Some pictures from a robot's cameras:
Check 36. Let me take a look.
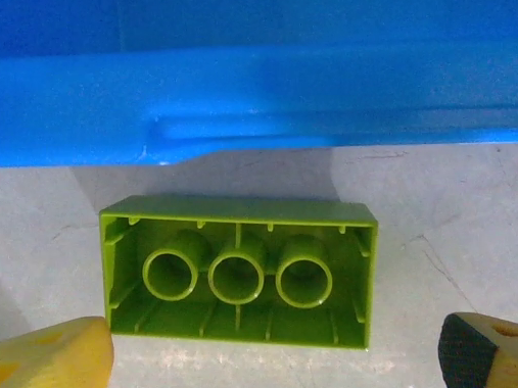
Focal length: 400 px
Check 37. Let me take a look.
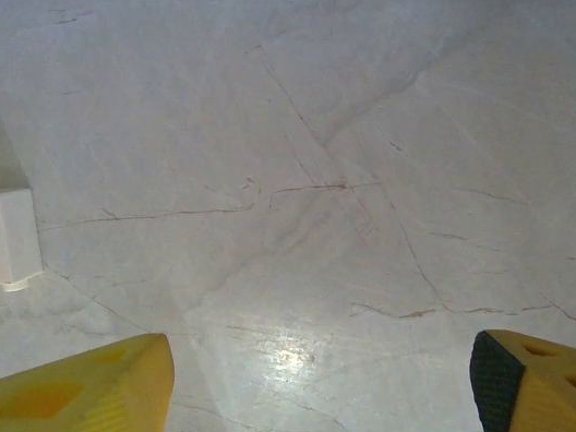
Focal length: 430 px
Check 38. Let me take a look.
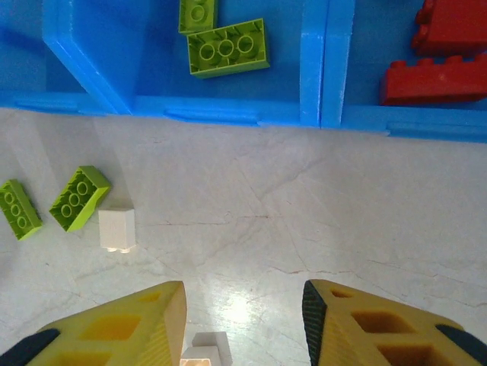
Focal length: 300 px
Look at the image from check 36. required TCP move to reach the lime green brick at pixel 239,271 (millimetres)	10 left; 6 up; 17 forward
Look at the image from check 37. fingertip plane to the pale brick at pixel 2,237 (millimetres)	79
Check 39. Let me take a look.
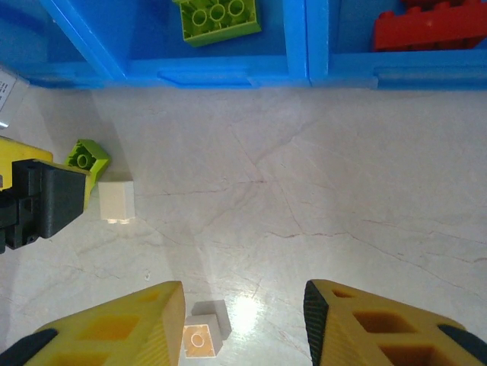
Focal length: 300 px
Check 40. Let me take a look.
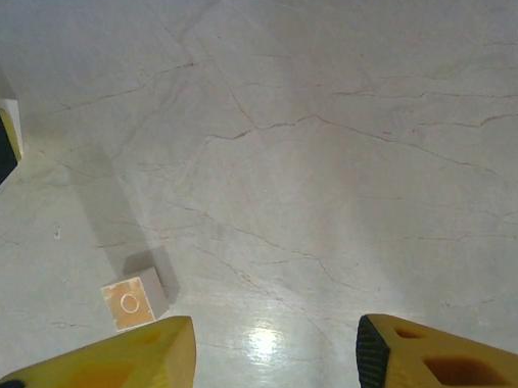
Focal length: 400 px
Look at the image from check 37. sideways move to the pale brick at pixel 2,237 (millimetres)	129 left
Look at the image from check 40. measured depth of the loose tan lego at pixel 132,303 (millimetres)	259
